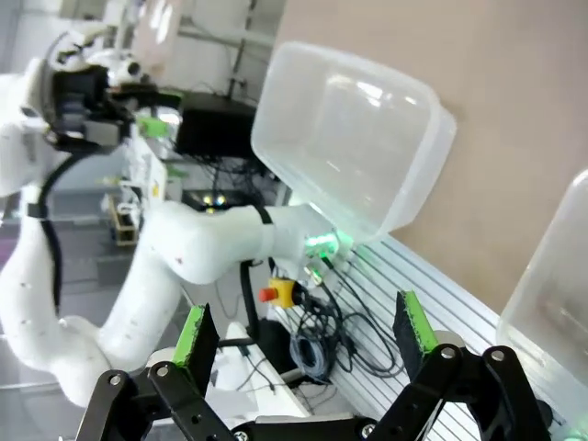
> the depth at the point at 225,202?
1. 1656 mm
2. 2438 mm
2. 2438 mm
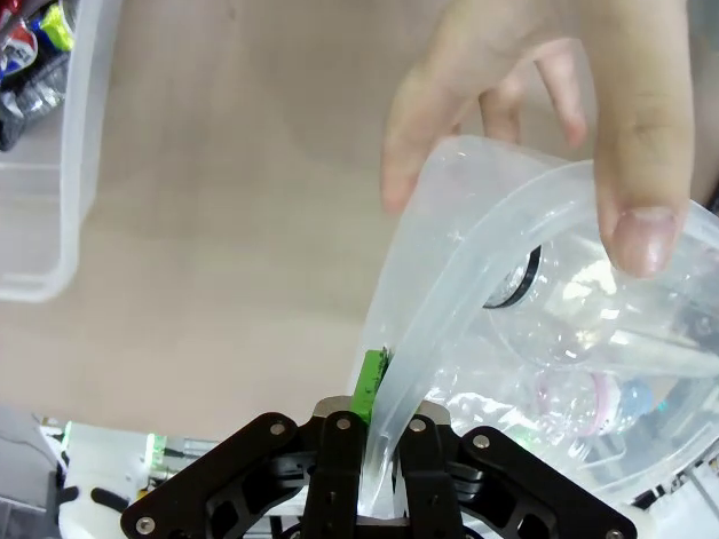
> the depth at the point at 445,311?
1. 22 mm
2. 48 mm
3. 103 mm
3. 103 mm
